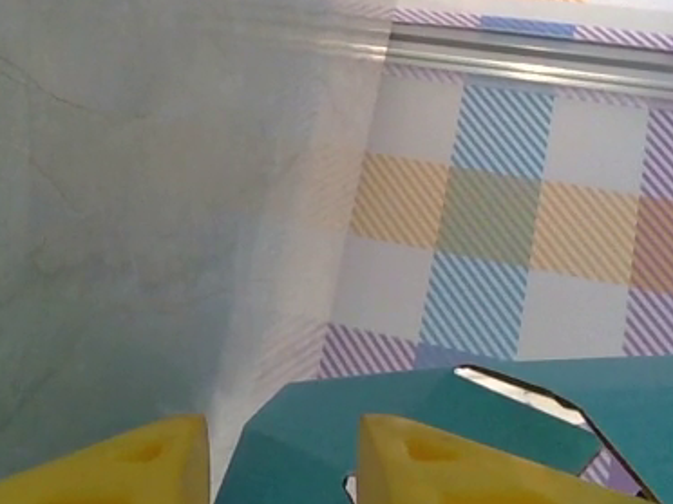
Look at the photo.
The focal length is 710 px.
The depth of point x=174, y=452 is 79 millimetres.
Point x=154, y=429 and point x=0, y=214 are 81 millimetres apart.
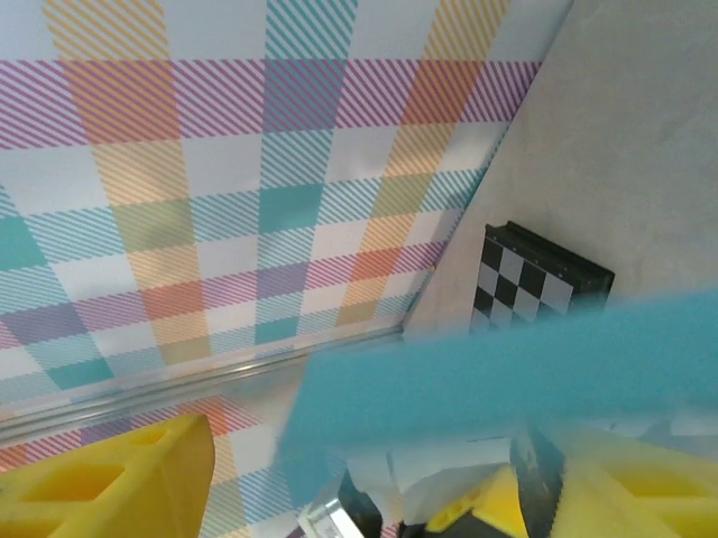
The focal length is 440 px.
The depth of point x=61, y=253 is 537 millimetres.
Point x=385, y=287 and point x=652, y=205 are 519 millimetres apart.
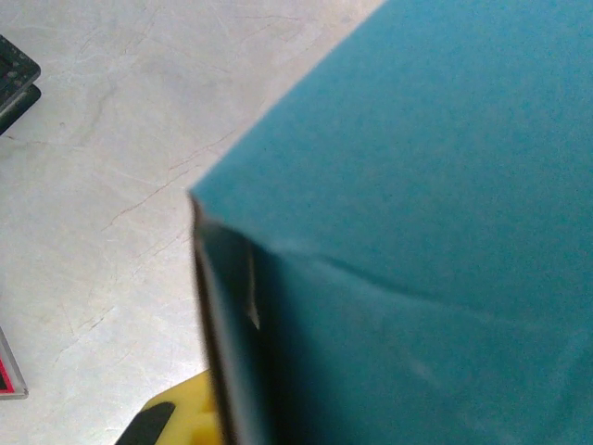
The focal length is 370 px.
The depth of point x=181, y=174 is 236 millimetres.
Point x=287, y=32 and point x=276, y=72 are 35 millimetres apart.
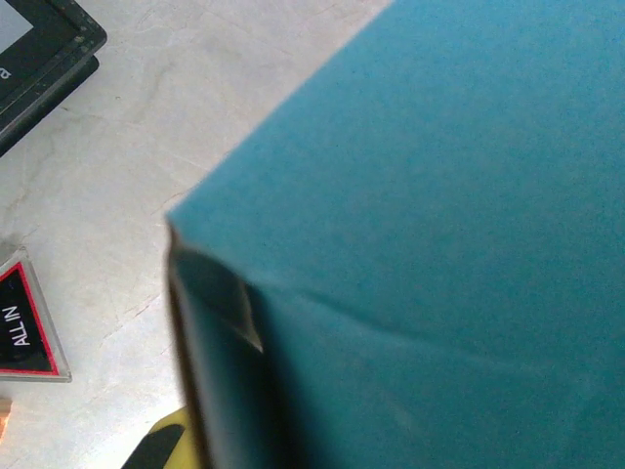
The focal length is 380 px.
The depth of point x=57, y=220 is 187 millimetres.
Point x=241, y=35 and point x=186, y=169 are 89 millimetres apart.
